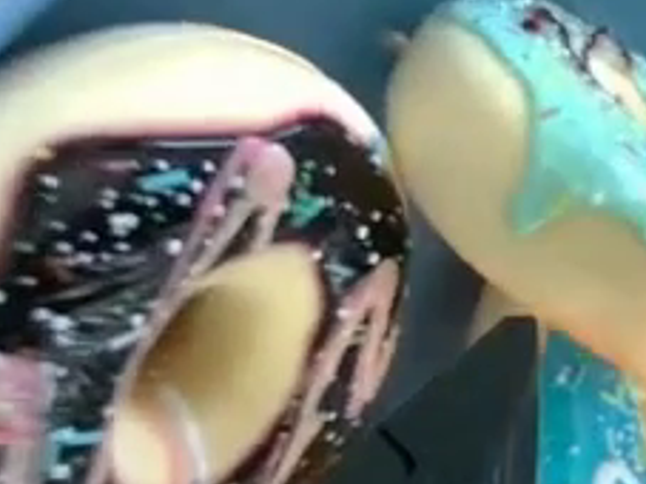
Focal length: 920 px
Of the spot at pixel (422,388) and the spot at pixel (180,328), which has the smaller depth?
the spot at pixel (422,388)

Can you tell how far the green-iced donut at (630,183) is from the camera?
4.7 in

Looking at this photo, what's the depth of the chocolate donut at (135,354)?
4.3 in

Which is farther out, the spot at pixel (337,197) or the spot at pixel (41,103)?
the spot at pixel (337,197)

